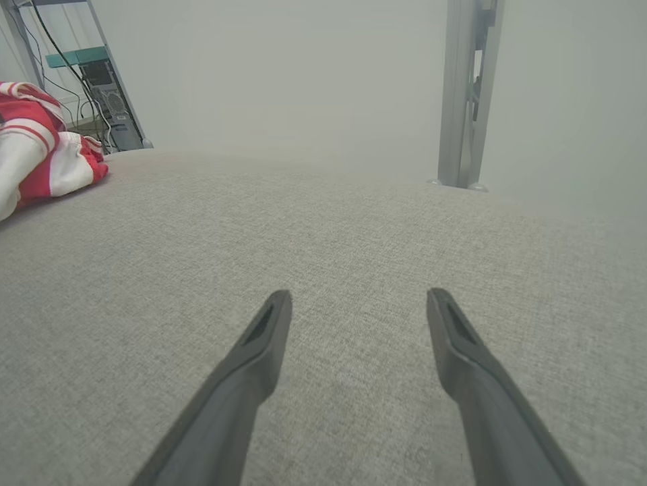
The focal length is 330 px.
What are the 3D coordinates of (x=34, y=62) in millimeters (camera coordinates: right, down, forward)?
(-1298, -810, 1616)

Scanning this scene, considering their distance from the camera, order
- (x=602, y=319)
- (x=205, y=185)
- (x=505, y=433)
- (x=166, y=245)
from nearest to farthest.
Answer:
(x=505, y=433), (x=602, y=319), (x=166, y=245), (x=205, y=185)

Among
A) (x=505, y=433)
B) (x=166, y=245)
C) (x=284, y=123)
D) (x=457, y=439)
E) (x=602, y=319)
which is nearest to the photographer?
(x=505, y=433)

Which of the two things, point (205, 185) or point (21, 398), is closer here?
point (21, 398)

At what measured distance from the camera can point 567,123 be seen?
1.447ft

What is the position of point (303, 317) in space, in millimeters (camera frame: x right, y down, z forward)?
(-9, 34, 151)

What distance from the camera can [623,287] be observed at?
14.3cm

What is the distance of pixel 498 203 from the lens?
9.58 inches

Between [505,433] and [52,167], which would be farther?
[52,167]

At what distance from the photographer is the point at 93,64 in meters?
1.535

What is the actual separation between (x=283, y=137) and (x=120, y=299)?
0.659 meters

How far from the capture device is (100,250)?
23.3 cm

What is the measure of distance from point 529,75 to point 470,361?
51.9 cm

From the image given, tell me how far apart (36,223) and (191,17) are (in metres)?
0.669

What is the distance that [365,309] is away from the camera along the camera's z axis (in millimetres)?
150

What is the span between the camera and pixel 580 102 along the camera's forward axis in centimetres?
42.1

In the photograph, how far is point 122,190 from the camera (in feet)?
1.111

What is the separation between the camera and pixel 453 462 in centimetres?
8.9

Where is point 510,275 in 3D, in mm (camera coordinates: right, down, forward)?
(94, 16, 159)

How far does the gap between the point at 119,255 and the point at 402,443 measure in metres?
0.206

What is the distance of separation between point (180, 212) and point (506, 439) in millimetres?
266

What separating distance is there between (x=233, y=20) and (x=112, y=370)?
29.74 inches

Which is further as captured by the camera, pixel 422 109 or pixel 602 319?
pixel 422 109
